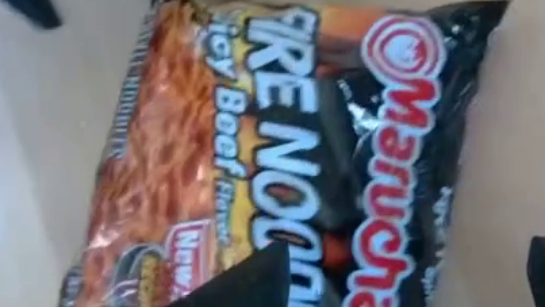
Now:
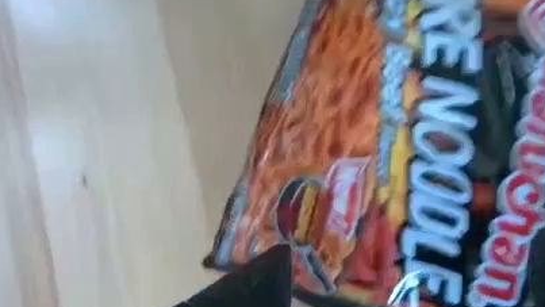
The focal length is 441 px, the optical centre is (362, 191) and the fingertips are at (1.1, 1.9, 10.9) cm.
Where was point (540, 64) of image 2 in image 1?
[384, 97]
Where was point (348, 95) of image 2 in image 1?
[180, 149]
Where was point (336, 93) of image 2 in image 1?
[167, 148]
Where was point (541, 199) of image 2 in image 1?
[401, 245]
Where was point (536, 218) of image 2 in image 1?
[397, 267]
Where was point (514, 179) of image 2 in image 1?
[368, 226]
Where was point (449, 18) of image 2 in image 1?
[279, 56]
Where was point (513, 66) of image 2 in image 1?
[356, 103]
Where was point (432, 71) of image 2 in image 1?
[267, 115]
